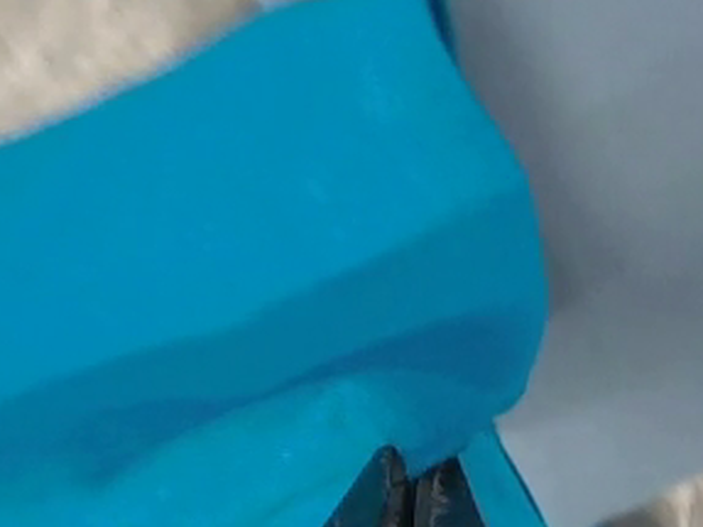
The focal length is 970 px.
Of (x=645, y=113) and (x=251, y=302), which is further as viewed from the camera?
(x=251, y=302)

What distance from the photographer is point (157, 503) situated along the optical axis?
241mm

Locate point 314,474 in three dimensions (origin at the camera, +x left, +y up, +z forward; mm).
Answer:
(8, -49, 222)

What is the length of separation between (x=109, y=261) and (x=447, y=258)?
0.273 ft

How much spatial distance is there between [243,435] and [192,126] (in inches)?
2.84

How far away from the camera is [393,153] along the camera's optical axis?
19.9 cm

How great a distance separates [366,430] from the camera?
8.49 inches

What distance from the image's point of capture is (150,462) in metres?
0.242

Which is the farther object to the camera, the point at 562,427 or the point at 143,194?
the point at 143,194

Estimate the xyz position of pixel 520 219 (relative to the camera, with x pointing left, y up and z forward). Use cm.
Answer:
(-3.4, 0.9, 19.3)

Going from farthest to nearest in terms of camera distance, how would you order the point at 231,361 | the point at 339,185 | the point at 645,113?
the point at 231,361 → the point at 339,185 → the point at 645,113

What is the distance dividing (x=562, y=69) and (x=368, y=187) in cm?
4.6

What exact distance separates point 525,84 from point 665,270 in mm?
45

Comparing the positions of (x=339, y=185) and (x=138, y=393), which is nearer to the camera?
(x=339, y=185)

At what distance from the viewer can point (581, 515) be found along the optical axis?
8.12 inches

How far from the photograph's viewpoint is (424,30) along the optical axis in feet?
0.623

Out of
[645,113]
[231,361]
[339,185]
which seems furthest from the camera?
[231,361]

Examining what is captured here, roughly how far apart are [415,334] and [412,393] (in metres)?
0.013

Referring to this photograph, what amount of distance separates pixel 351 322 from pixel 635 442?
0.067m

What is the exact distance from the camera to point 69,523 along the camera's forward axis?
0.817 ft

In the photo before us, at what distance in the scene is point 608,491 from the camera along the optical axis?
0.203 metres

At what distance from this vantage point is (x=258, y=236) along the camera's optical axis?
21.8cm

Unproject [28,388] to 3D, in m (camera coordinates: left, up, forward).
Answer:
(0.079, -0.031, 0.243)
